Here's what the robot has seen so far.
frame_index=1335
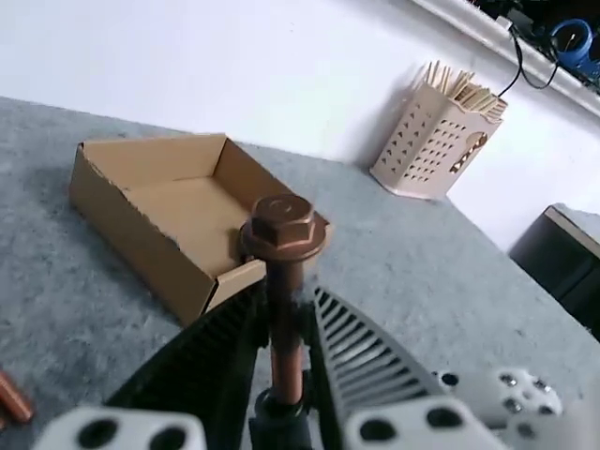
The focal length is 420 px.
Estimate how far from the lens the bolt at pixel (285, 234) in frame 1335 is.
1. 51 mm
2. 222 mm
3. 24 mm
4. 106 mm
4
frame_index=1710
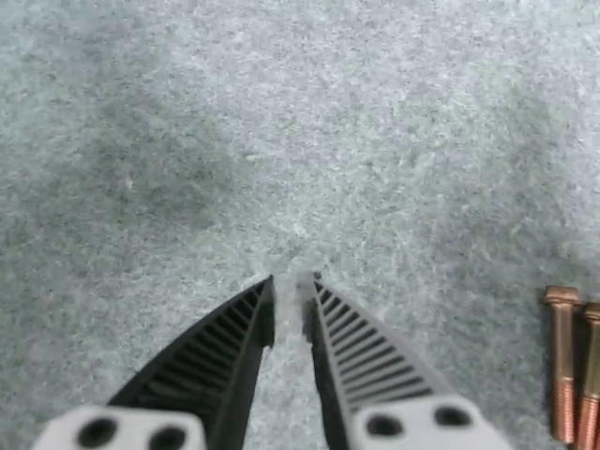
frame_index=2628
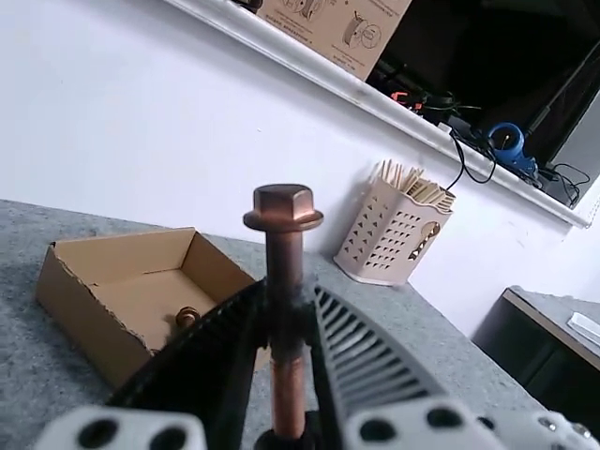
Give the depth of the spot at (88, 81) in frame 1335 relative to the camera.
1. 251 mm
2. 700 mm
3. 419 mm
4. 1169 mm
3
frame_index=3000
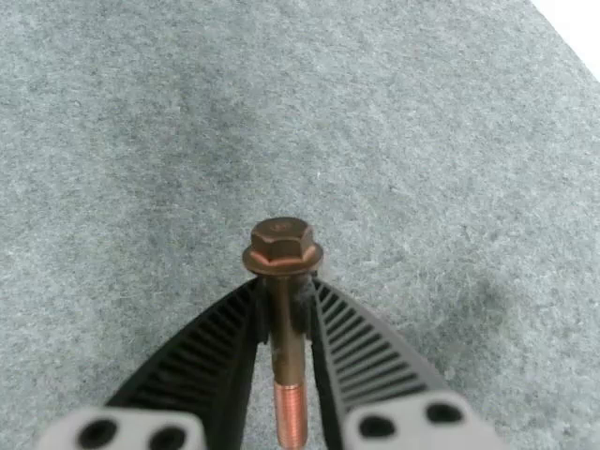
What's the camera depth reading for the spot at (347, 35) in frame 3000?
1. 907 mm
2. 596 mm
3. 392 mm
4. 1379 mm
3
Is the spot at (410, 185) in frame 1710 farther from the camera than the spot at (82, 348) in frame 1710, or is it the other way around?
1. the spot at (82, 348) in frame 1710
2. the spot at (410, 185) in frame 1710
2
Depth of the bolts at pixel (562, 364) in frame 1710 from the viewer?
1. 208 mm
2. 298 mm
1
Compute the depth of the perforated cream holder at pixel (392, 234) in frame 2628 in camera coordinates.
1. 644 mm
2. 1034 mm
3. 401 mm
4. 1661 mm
1
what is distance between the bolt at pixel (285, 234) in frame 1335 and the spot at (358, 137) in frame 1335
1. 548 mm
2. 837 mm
1
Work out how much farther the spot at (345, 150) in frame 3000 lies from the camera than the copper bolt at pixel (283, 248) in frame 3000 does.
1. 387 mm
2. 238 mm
2
